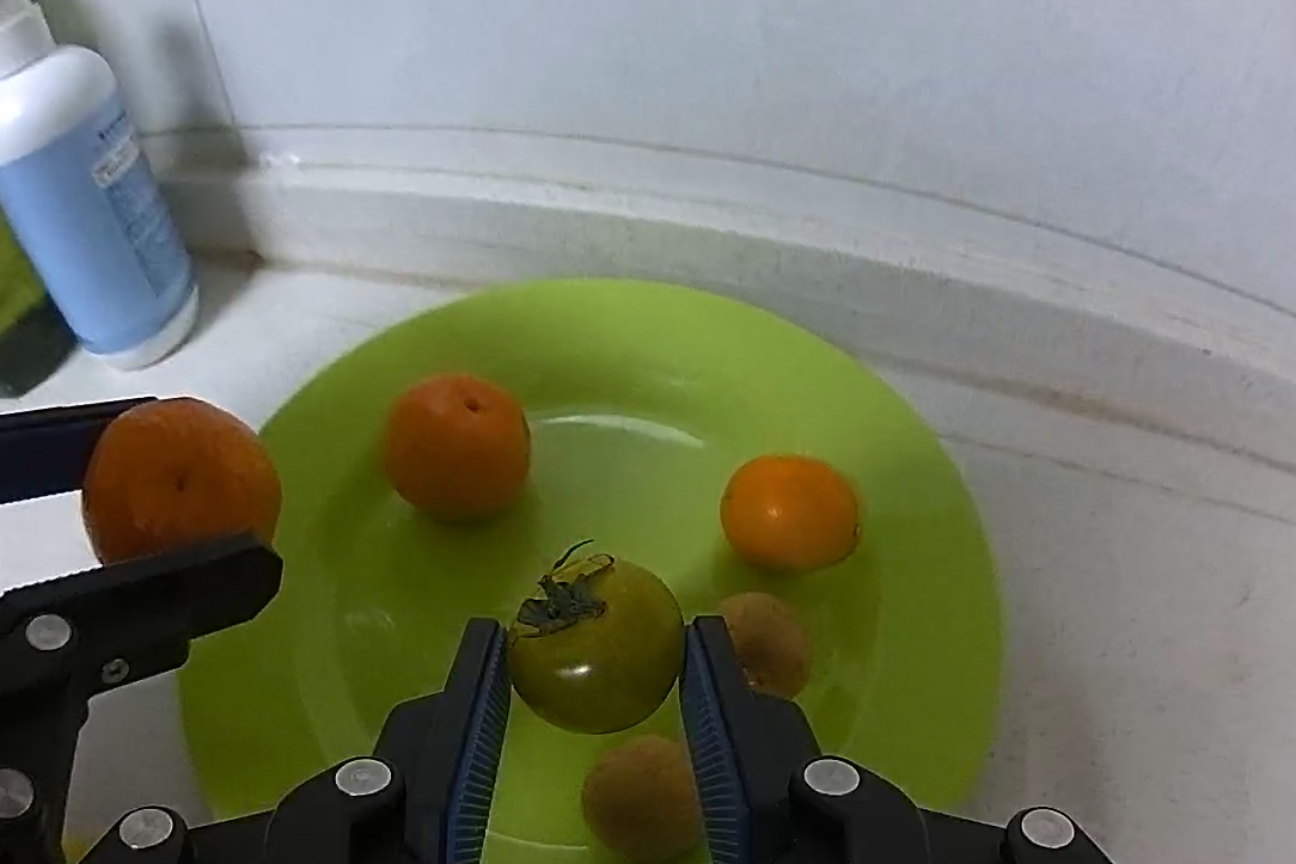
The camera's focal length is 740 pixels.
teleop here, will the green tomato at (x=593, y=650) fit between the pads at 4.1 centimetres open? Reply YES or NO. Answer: YES
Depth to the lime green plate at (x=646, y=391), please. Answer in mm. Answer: 231 millimetres, roughly.
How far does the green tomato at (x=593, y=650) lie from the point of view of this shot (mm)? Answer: Close to 107 millimetres.
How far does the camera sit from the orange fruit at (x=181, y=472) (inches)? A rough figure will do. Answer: Around 5 inches.
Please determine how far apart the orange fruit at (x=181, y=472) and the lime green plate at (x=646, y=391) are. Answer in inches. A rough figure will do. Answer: Roughly 6 inches.
